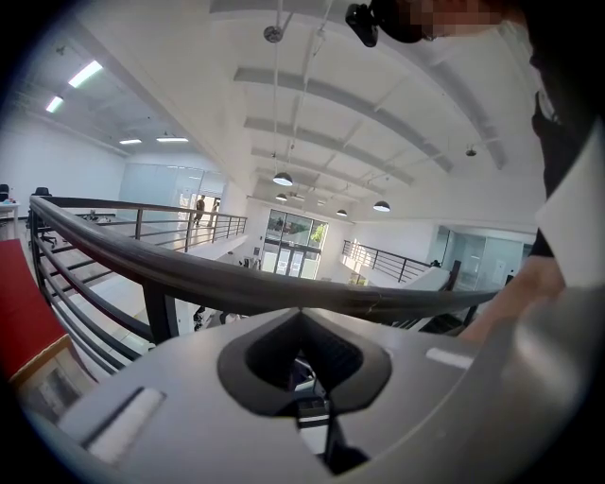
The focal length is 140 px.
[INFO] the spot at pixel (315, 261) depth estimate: 6.74 m.
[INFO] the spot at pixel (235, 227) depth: 4.92 m.
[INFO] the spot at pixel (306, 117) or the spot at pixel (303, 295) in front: The spot at pixel (303, 295).
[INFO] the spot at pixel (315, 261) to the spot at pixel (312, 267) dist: 0.31 m.
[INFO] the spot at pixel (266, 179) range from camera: 5.63 m.
